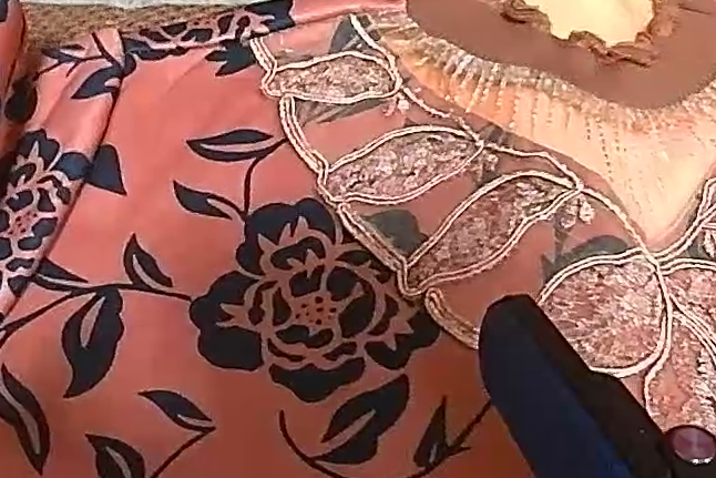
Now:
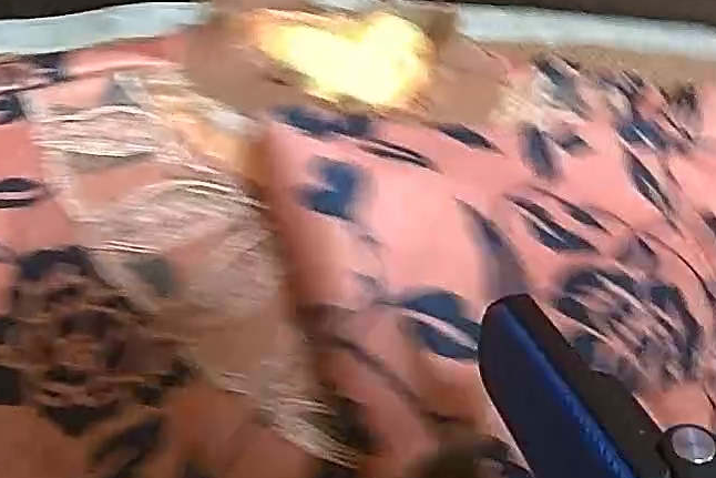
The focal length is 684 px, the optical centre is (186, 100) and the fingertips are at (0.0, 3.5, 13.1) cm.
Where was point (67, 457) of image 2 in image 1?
[300, 424]
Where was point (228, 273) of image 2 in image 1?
[474, 223]
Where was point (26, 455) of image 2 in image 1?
[256, 422]
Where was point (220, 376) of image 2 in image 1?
[467, 334]
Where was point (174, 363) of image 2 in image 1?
[418, 321]
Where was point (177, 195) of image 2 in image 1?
[418, 142]
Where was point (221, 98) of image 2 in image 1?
[454, 39]
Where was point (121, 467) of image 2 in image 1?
[358, 434]
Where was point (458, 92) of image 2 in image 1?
[689, 32]
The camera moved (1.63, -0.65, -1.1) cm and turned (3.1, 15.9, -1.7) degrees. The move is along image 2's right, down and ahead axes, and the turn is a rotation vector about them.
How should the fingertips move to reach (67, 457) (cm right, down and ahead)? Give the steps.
In image 1: (300, 424)
Lens distortion: too large to triangulate
Depth ≈ 17.8 cm
Right of the camera ≈ -3.5 cm
Down from the camera ≈ 10.4 cm
Offset = (right, down, depth) - fingertips = (-3.5, 10.4, 17.8) - (0.0, 3.5, 13.1) = (-3.5, 6.9, 4.7) cm
Between the fingers? no
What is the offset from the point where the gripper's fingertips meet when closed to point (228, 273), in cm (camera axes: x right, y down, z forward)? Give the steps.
In image 1: (474, 223)
Lens distortion: too large to triangulate
Depth ≈ 21.6 cm
Right of the camera ≈ 1.4 cm
Down from the camera ≈ 5.6 cm
Offset = (right, down, depth) - fingertips = (1.4, 5.6, 21.6) - (0.0, 3.5, 13.1) = (1.4, 2.1, 8.5) cm
Between the fingers? no
